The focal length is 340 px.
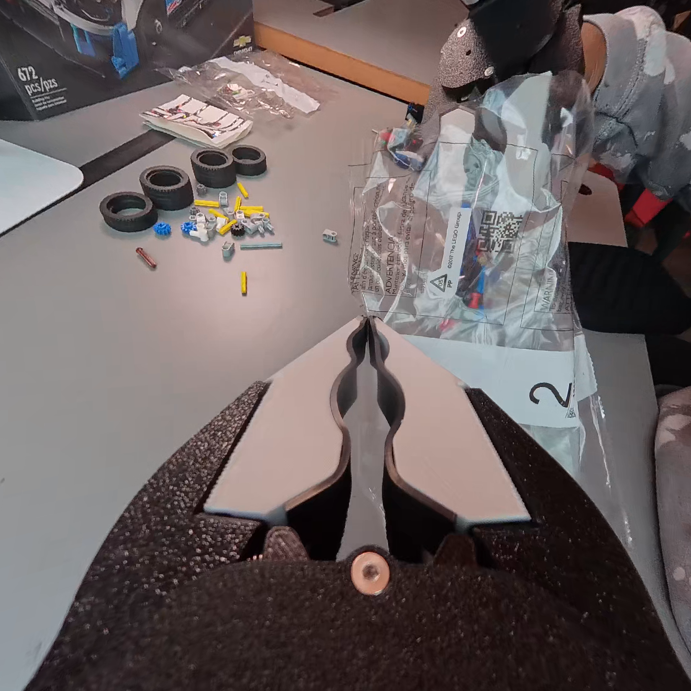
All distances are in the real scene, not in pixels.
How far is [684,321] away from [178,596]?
49.7cm

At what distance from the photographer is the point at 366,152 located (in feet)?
1.576

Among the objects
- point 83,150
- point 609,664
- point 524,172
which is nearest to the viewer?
point 609,664

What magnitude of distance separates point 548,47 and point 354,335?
0.203m

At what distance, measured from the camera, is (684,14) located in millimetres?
3154

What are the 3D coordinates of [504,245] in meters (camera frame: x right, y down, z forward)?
(0.073, -0.045, 0.150)

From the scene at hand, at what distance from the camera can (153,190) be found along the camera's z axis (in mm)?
335

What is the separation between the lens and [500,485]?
2.61 inches

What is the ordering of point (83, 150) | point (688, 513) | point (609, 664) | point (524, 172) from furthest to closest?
point (83, 150) > point (688, 513) > point (524, 172) > point (609, 664)

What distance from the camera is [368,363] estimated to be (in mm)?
277

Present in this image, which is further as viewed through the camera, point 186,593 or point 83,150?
point 83,150

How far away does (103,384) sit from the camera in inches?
9.49

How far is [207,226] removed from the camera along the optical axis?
335 millimetres

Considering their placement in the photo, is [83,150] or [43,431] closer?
[43,431]

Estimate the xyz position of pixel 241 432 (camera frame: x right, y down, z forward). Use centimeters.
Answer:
(-2.4, 2.1, 8.2)

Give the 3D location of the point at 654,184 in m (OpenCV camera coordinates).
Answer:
(0.306, -0.158, 0.317)

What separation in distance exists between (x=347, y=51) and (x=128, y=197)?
1.631 feet

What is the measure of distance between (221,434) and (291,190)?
14.96 inches

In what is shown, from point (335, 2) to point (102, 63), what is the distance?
613 mm

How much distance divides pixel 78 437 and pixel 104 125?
15.29 inches

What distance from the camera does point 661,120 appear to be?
0.274 meters

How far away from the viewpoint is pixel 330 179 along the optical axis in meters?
0.428
